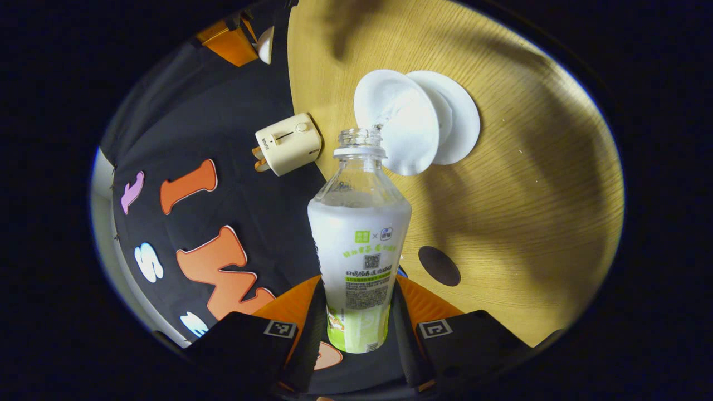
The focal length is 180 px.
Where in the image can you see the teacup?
[397,128]

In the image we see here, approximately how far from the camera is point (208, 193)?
419 mm

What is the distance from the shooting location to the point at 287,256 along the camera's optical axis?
0.477 metres

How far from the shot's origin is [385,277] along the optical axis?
0.280 feet

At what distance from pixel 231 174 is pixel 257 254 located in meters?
0.288

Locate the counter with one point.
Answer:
(529, 183)

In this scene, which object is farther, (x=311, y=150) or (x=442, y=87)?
(x=311, y=150)

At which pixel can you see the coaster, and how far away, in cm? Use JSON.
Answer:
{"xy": [439, 265], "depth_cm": 24.7}

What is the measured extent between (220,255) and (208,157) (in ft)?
1.122

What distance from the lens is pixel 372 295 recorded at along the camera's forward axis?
85mm

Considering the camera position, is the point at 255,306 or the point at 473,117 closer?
the point at 473,117

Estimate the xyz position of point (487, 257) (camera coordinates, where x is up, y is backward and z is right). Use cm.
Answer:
(-6.7, -14.8, 14.3)

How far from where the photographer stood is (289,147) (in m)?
0.345

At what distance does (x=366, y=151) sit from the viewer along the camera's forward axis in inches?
3.36

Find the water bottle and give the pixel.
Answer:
(359, 239)

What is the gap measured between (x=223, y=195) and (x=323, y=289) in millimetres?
524

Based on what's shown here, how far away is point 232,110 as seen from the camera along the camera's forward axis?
15.00 inches

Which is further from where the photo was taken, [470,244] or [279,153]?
[279,153]

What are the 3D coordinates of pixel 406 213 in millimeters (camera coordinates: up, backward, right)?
(-5, -81, 24)

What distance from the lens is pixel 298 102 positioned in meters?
0.394

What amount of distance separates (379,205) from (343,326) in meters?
0.099
